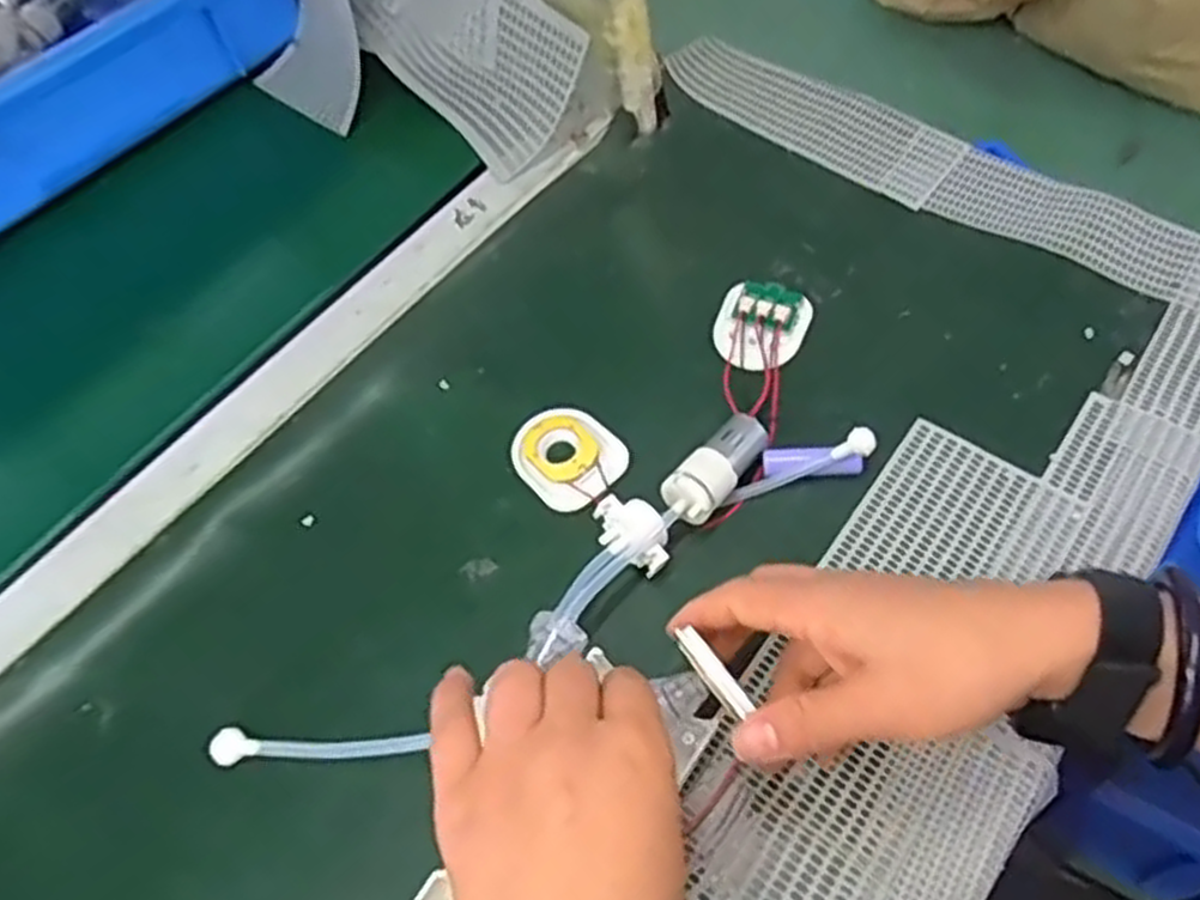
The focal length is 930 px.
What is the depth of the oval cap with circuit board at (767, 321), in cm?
51.9
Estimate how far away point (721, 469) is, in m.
0.445
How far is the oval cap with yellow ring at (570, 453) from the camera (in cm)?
47.9
